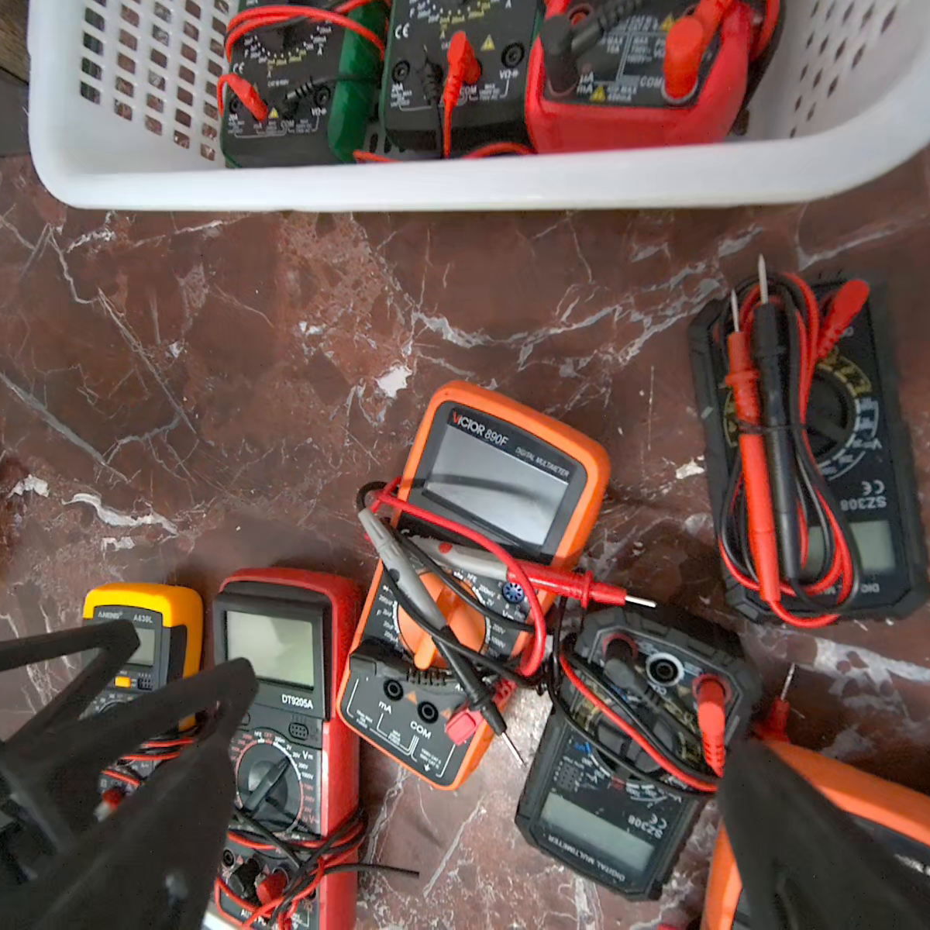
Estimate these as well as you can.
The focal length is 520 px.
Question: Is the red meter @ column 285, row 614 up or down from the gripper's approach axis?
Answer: Down.

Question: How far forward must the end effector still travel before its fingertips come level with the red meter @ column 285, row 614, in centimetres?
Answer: Roughly 15.4 centimetres.

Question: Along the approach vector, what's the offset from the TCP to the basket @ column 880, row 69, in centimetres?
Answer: Roughly 10.2 centimetres.

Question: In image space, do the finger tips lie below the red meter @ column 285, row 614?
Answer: Yes.

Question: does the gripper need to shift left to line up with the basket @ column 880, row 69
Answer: No.

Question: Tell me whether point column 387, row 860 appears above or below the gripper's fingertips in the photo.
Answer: Below.

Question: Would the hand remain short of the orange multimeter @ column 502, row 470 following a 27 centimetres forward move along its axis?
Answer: No.

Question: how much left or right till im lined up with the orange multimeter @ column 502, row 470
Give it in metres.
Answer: 0.011 metres to the right.

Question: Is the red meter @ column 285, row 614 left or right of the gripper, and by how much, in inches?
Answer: 4.0 inches to the left.

